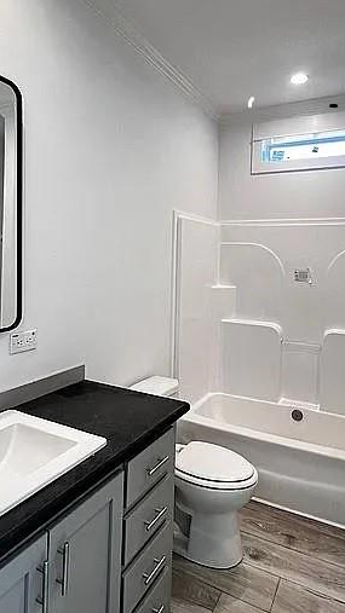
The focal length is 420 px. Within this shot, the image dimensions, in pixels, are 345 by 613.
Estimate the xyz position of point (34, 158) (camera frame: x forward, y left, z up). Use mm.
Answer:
(1636, 545, 587)

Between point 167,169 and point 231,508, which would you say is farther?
point 167,169

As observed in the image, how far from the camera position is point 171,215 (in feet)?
8.88

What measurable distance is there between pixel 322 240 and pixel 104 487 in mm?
2454

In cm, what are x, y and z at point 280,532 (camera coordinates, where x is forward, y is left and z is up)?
(246, -60, -124)

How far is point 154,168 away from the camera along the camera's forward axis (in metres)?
2.46

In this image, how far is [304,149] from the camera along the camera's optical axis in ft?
10.2

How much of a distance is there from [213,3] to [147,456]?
1.97 m

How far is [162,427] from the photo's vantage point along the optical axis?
1593 mm

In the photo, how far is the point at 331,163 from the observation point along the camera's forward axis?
3.01 m

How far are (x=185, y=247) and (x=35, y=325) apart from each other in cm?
142

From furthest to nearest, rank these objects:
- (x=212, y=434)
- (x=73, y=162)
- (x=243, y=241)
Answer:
(x=243, y=241), (x=212, y=434), (x=73, y=162)

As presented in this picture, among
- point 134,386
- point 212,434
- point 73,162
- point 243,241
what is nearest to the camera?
point 73,162

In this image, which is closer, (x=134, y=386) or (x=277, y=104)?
(x=134, y=386)

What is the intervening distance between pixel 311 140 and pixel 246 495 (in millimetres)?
2470

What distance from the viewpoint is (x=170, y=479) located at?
1.71 meters

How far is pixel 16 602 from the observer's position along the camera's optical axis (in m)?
1.03

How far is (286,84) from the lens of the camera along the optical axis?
2.72 meters

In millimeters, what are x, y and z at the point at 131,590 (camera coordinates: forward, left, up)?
(1510, 135, -941)

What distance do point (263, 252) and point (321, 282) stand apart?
51 cm

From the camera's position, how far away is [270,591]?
2044mm

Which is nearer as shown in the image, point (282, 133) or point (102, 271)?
point (102, 271)

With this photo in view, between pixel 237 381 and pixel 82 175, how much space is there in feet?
7.16
